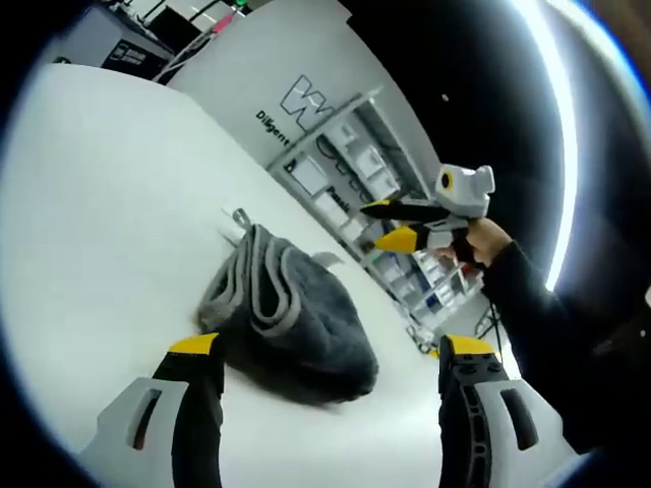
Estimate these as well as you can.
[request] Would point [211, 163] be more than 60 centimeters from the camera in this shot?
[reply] no
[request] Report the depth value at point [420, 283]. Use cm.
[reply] ~376.1 centimeters
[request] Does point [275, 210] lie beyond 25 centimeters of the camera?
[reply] yes
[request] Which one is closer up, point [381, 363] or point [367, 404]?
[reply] point [367, 404]
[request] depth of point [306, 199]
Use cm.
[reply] ~218.6 centimeters
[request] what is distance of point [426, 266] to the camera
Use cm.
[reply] ~315.6 centimeters
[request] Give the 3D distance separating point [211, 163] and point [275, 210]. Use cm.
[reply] ~22.3 centimeters
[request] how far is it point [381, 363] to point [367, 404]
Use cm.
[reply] ~17.5 centimeters
